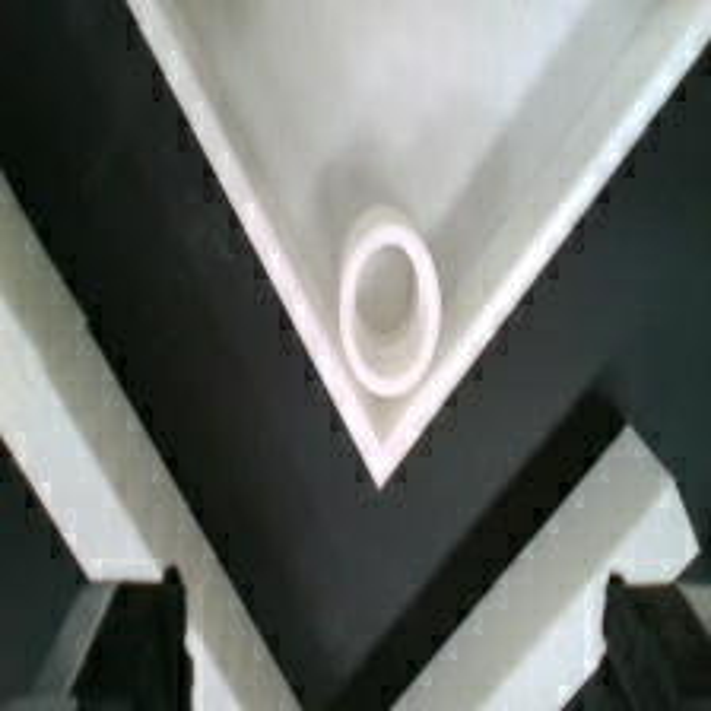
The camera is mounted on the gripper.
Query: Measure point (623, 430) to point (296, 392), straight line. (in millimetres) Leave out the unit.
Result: 129
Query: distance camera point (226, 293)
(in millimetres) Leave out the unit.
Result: 185
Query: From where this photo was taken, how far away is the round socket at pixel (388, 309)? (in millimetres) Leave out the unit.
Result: 188
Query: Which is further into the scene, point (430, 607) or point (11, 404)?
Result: point (430, 607)
